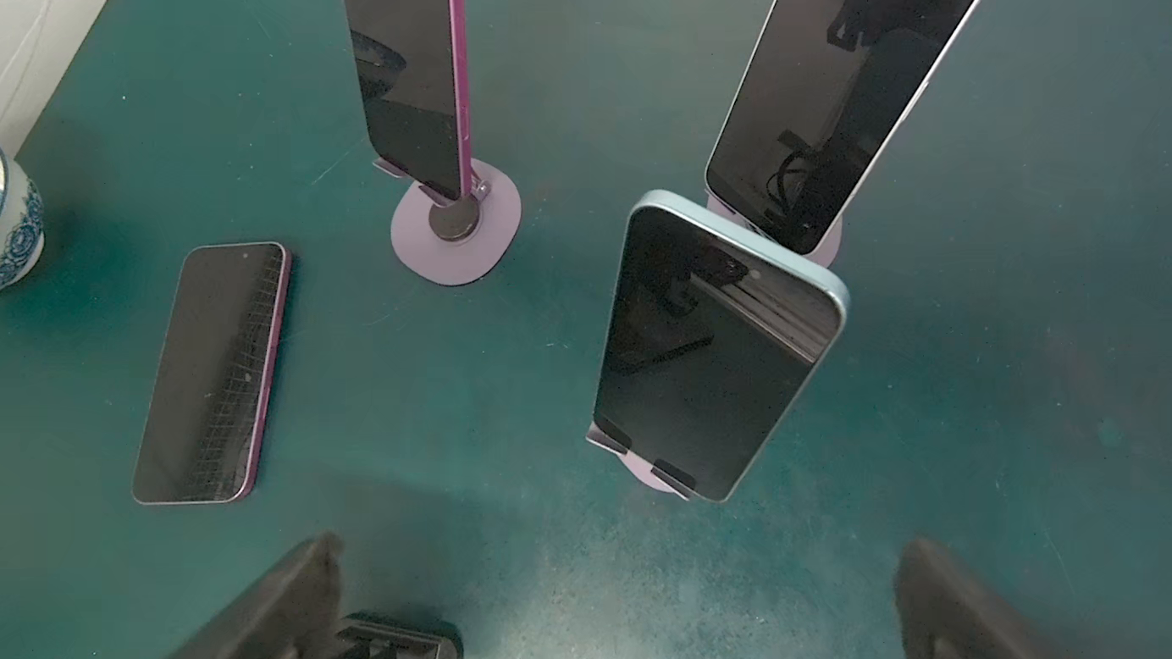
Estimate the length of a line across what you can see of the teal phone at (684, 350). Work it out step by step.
True size ≈ 7.0 cm
Edge pixels: (612, 314), (792, 404)
Size in pixels = √((792 − 612)² + (404 − 314)²) = 201 px
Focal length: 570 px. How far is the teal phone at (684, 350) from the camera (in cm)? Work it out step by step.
Distance from the camera = focal length × true size / size in pixels = 570 × 7.0 / 201 = 19.9 cm
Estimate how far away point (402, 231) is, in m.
0.385
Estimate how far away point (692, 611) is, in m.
0.293
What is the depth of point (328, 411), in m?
0.350
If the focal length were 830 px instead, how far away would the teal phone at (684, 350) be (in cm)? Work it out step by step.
Distance from the camera = focal length × true size / size in pixels = 830 × 7.0 / 201 = 28.9 cm
